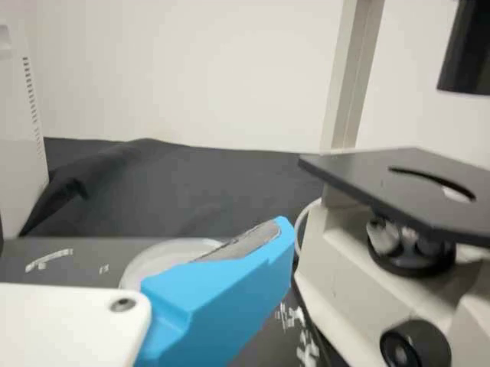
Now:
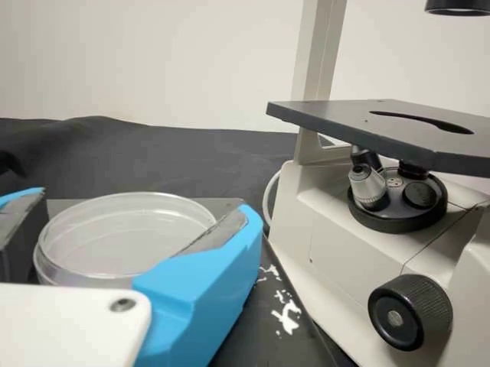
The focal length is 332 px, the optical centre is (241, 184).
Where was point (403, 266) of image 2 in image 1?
[411, 310]
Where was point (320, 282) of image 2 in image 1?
[341, 315]
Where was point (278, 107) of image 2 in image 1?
[307, 163]
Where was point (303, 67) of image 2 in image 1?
[332, 126]
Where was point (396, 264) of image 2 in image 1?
[406, 308]
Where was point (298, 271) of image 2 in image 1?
[322, 302]
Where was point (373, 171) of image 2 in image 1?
[387, 225]
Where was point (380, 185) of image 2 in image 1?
[393, 236]
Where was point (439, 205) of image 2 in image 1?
[447, 256]
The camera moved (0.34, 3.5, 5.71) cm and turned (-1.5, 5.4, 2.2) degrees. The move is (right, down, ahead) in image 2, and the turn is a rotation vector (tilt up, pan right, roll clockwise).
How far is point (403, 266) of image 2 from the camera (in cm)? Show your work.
In image 1: (411, 310)
Lens distortion: small
With the camera's turn undone = (411, 310) rotated by (1.5, -5.4, -2.2) degrees = (376, 289)
Parallax in x = 376 - 403 = -27 px
Pixels from centre = 376 - 241 = 135 px
Depth = (focal length * move right - pixels from centre * move ahead) / parallax = (332 * 0.34 - 135 * 5.71) / (-27) = (112.88 - 770.85) / (-27) = -657.97 / (-27) = 24.4 cm
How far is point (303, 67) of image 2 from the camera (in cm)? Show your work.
In image 1: (332, 126)
Lens distortion: small
With the camera's turn undone = (332, 126) rotated by (1.5, -5.4, -2.2) degrees = (297, 115)
Parallax in y = 115 - 67 = 48 px
Pixels from centre = 115 - 184 = -69 px
Depth = (focal length * move down - pixels from centre * move ahead) / parallax = (332 * 3.5 - (-69) * 5.71) / 48 = (1162 - (-393.99)) / 48 = 1555.99 / 48 = 32.4 cm
